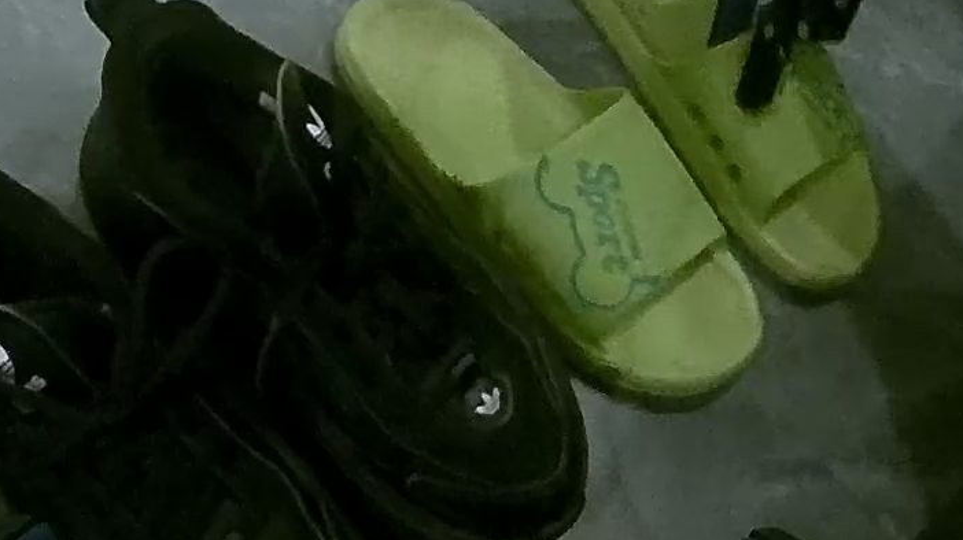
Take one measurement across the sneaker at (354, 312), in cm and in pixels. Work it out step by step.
True span: about 24.1 cm
Opposite edges: (110, 44), (558, 536)
Span in pixels = sqrt((558 - 110)^2 + (536 - 44)^2) = 665 px
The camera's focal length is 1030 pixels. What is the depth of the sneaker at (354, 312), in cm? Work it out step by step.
Distance = focal length * true span / span in pixels = 1030 * 24.1 / 665 = 37.3 cm
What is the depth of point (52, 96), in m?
0.455
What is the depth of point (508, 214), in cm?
40.0
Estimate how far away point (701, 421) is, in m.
0.429
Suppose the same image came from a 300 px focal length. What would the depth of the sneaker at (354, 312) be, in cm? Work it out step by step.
Distance = focal length * true span / span in pixels = 300 * 24.1 / 665 = 10.9 cm
